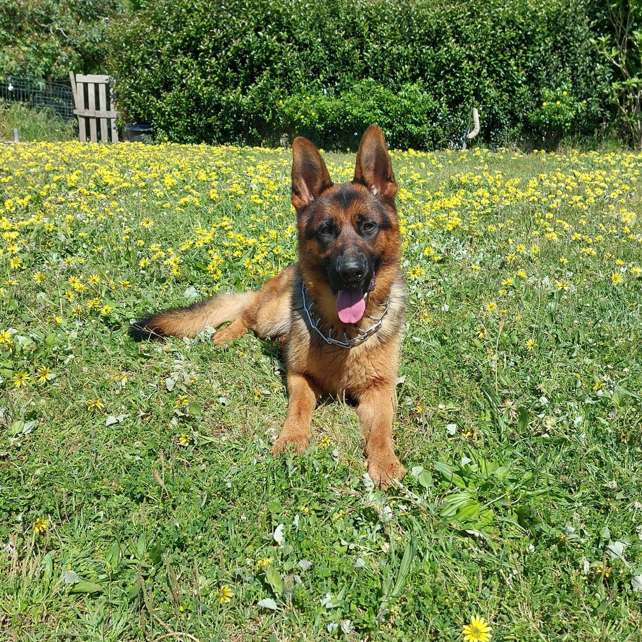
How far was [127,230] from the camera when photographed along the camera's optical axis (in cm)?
571

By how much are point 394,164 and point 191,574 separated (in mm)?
8958

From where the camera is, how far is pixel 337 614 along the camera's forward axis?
2.13m

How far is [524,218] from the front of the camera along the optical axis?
21.5 ft

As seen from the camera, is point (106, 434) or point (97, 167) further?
point (97, 167)

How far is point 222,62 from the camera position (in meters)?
13.3

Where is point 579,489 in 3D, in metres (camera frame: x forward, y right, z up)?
(2.61, 1.26, -0.82)

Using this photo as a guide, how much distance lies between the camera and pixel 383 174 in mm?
3876

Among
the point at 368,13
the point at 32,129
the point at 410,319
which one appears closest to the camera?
the point at 410,319

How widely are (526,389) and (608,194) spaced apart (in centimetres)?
533

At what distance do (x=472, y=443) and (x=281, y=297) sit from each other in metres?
1.97

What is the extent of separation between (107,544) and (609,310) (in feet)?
12.6

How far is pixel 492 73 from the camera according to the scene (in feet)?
42.4

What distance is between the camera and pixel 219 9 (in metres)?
13.2

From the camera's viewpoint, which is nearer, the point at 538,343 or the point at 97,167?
the point at 538,343

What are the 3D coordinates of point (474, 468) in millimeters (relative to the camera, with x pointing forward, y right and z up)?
(2775, 792, -755)

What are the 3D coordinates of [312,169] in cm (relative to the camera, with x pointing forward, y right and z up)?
(383, -6, 108)

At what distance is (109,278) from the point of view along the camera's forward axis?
4.90 meters

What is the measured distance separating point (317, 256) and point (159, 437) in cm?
155

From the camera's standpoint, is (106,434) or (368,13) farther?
(368,13)

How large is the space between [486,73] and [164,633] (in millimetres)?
13657

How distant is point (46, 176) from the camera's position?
8.14 metres

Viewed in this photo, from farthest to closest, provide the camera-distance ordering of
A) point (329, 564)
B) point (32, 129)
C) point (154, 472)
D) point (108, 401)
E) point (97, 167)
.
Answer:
point (32, 129)
point (97, 167)
point (108, 401)
point (154, 472)
point (329, 564)
